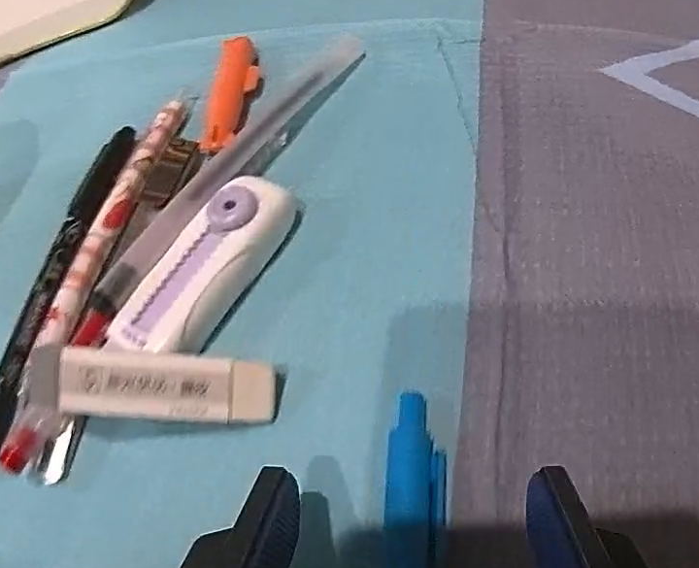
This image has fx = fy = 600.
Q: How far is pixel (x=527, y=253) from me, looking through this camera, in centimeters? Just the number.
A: 16.7
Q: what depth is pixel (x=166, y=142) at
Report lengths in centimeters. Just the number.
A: 21.4
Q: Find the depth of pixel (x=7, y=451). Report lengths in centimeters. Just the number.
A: 14.2
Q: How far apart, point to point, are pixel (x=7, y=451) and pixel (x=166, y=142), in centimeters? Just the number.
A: 12.4
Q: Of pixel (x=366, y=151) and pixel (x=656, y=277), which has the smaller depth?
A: pixel (x=656, y=277)
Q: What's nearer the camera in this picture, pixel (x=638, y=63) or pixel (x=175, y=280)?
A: pixel (x=175, y=280)
